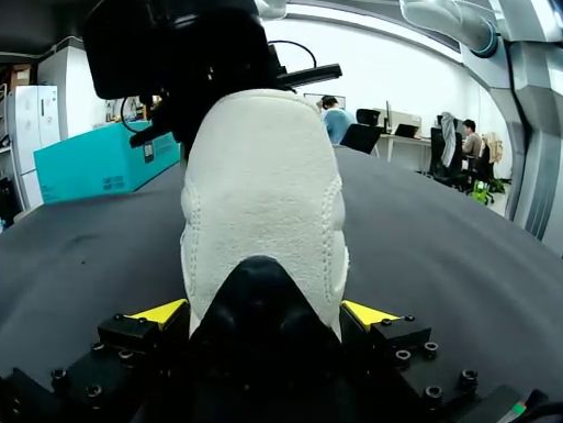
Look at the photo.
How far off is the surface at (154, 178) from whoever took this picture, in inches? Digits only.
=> 18.8
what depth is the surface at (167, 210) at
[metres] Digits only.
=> 0.292
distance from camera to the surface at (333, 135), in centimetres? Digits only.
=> 239.5
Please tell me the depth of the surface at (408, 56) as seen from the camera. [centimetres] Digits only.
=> 281.2
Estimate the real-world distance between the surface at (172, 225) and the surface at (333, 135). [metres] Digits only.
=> 2.407
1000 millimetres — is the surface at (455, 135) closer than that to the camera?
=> No.
